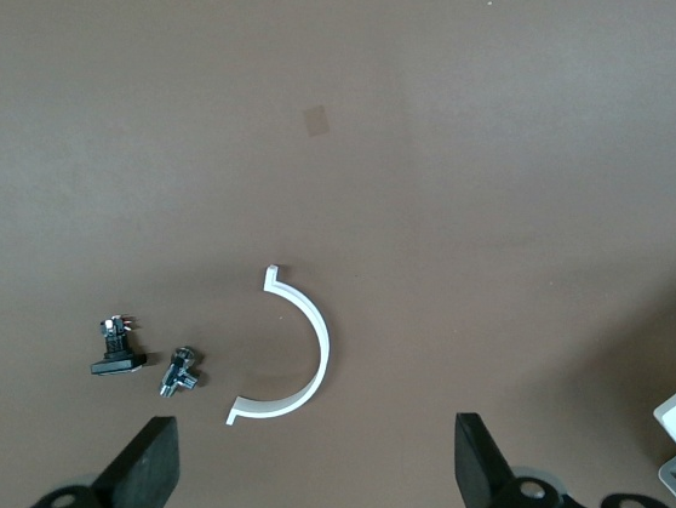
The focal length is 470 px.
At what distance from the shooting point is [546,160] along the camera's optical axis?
1.624ft

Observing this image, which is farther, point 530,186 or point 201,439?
point 201,439

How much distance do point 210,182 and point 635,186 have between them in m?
0.46

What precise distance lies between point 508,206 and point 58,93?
51.1 centimetres

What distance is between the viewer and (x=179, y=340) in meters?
0.56

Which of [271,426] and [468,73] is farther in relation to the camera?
[271,426]

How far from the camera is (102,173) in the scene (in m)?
0.53

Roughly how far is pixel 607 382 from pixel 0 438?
2.430 feet

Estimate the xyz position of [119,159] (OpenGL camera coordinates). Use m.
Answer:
(-0.245, 0.106, -0.528)

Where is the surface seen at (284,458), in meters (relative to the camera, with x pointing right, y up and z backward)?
(-0.066, -0.250, -0.576)

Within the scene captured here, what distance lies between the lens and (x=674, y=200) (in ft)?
1.61

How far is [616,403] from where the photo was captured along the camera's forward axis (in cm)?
53.5

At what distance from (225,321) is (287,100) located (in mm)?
261

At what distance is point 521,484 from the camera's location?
0.11 m

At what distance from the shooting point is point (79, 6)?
0.50 metres

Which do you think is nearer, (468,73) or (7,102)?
(468,73)

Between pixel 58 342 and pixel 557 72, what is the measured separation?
2.116 ft

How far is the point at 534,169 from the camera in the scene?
0.50 meters

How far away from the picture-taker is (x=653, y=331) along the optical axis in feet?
1.70

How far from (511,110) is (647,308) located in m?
0.27

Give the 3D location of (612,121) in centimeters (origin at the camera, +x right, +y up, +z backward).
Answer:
(29.0, 14.0, -48.3)
